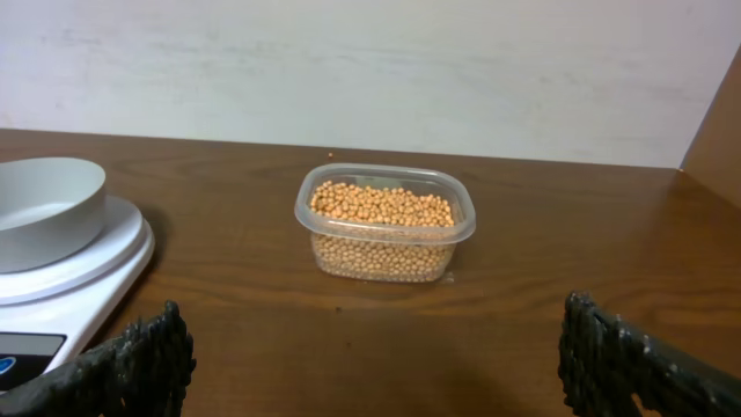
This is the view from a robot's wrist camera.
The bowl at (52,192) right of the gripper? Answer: no
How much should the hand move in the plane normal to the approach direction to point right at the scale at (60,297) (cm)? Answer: left by 23.3 cm, down by 10.8 cm
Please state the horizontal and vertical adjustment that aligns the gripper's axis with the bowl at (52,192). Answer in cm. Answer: left by 28.7 cm, down by 5.8 cm
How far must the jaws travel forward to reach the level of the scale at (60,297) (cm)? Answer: 15.5 cm
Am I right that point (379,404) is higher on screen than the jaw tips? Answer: no
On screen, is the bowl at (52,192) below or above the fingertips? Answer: above
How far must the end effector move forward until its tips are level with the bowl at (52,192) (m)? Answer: 0.239 m
